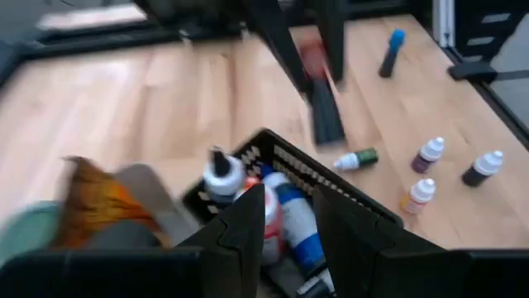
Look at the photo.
Comparing the white cap at column 432, row 148 and the small white-capped bottle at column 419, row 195, the object at the greater distance from the gripper's fingertips is the white cap.
From the camera's view, relative to the small white-capped bottle, the black basket at column 267, row 149 is on the left.
Vertical direction of the small white-capped bottle from the black basket at column 267, row 149 in the frame: down
